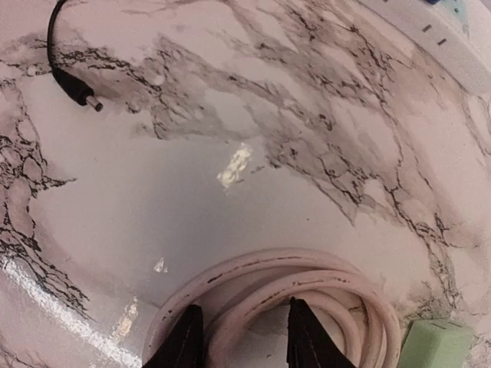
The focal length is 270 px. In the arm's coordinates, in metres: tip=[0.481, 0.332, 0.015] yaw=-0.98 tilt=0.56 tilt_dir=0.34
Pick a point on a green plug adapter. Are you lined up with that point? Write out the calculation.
Green plug adapter: at (437, 343)
Spot straight below the gripper: (241, 314)
Gap right in the picture: about 0.093 m
Gap up in the picture: about -0.028 m
Picture right, in the arm's axes = (cos(yaw), sin(yaw)) = (cos(-0.98), sin(-0.98)) = (0.557, -0.830)
Picture up, in the arm's axes = (-sin(yaw), cos(yaw)) = (0.830, 0.557)
Move = gap right * picture right + gap up * picture up = 0.093 * (0.557, -0.830) + (-0.028) * (0.830, 0.557) = (0.029, -0.093) m
Target = tip + move = (0.481, 0.332) + (0.029, -0.093) = (0.510, 0.239) m
Distance to move = sqrt(0.029^2 + (-0.093)^2) = 0.097 m
Lined up (within 0.02 m)? 0.097 >= 0.02, so no
